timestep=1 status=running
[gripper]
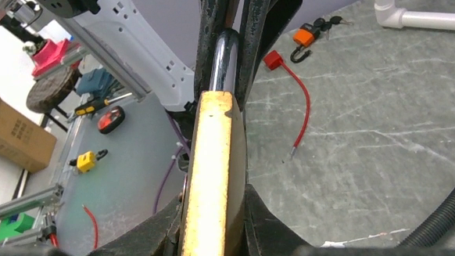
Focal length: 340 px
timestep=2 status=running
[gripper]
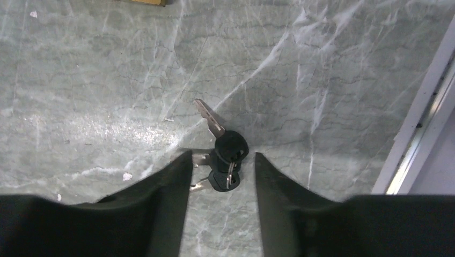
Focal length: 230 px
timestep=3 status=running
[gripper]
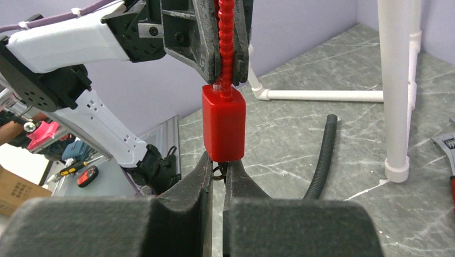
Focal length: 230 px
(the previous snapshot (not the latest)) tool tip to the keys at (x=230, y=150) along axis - 1.4 centimetres
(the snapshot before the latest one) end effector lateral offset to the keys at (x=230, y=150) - 0.4 centimetres to the right
